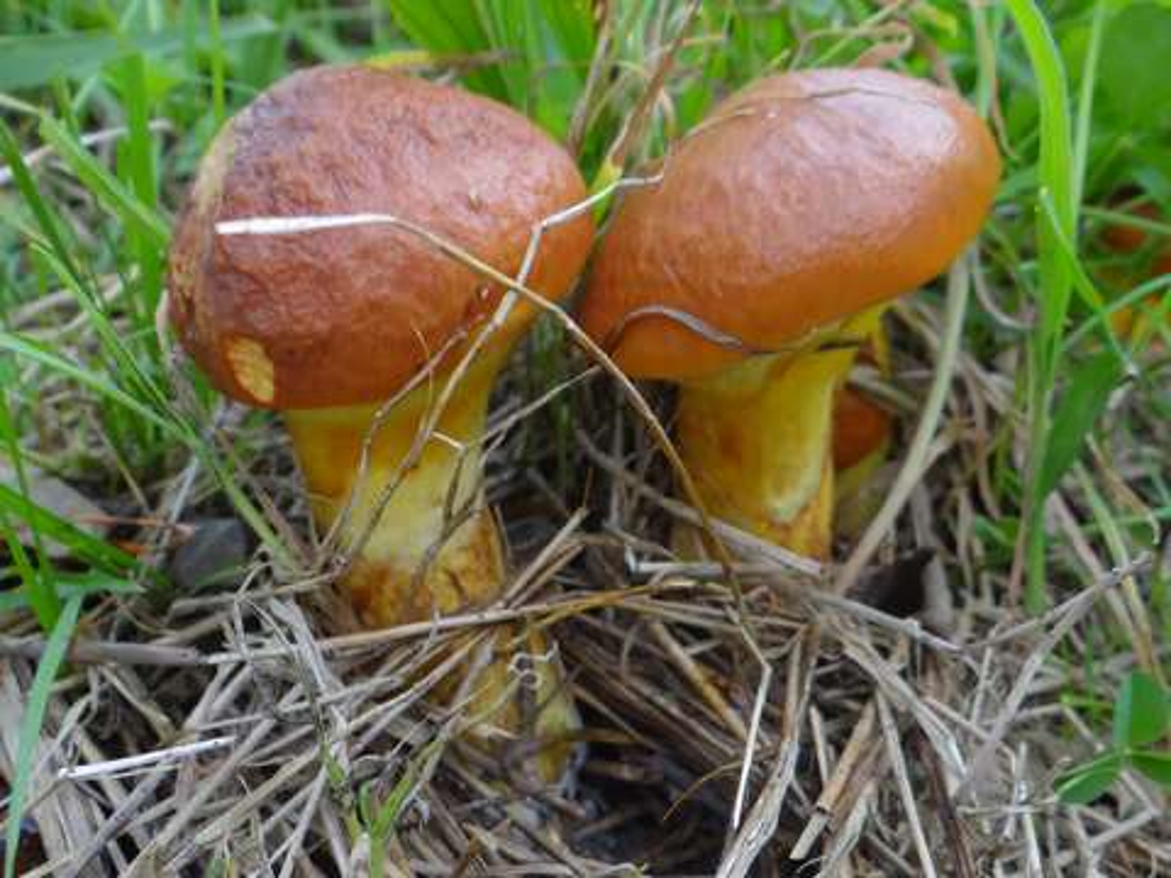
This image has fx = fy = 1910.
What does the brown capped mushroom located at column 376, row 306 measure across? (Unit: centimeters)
5.0 centimeters
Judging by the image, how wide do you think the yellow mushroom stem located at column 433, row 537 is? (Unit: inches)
0.9 inches
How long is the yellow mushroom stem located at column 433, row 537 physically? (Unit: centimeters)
6.0 centimeters
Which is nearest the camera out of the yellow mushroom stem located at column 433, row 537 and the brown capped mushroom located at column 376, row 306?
the brown capped mushroom
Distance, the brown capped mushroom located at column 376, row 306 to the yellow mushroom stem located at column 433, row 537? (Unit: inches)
1.9 inches
